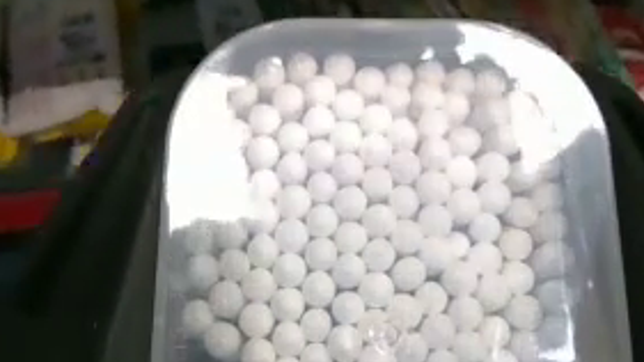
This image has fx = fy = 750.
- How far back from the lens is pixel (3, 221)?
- 772mm.
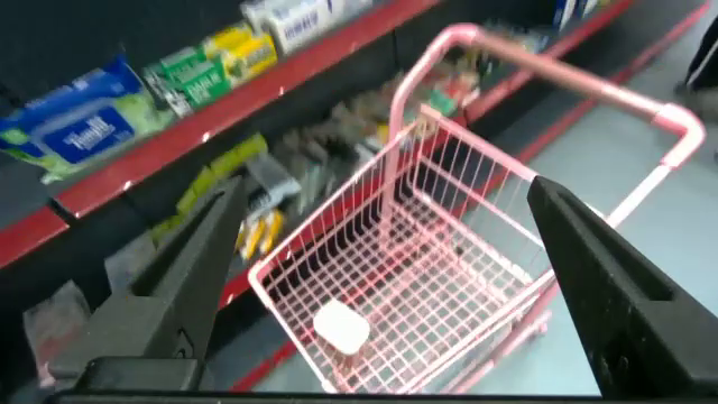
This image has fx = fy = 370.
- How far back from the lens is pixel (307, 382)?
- 1197mm.
